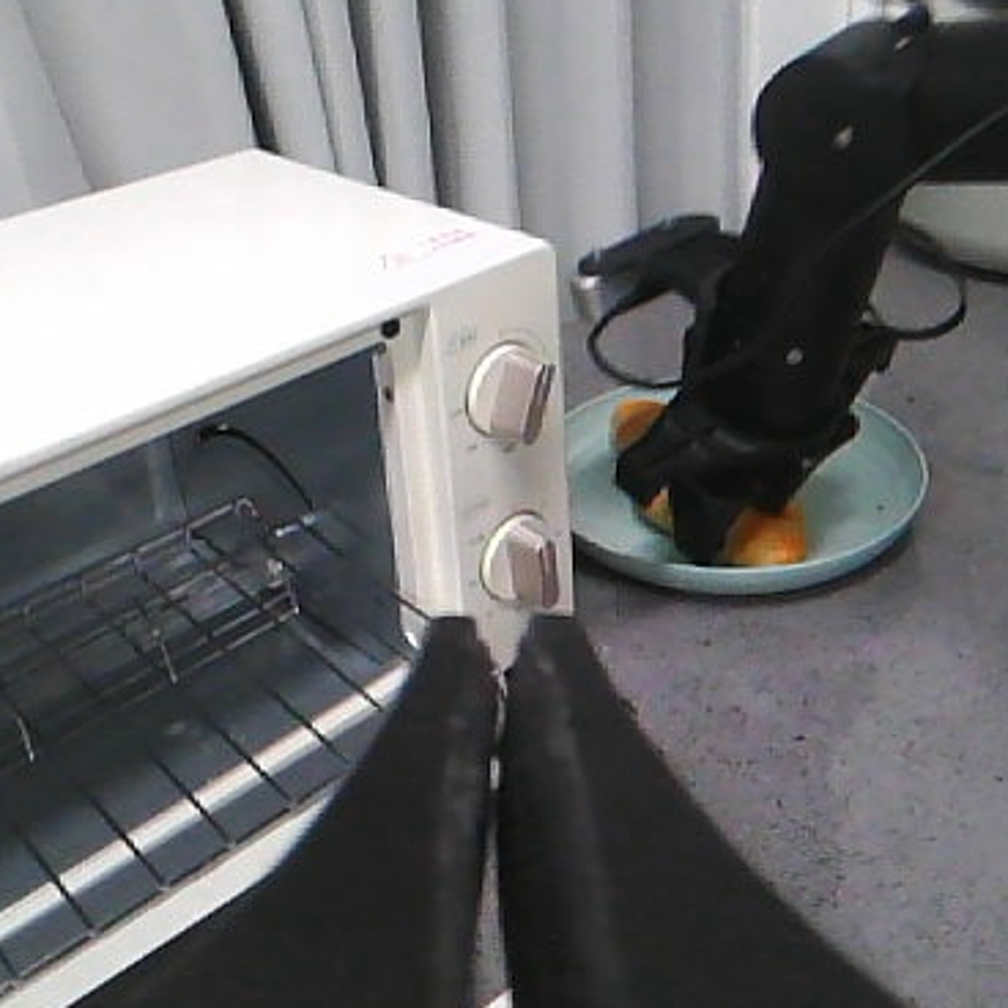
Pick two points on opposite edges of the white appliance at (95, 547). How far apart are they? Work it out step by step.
Actual size ≈ 29.8 cm
Edges: (95, 195), (95, 984)
Size in pixels = 984 - 195 = 789 px
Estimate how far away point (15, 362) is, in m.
0.430
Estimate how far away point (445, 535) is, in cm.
50.1
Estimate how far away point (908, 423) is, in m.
0.762
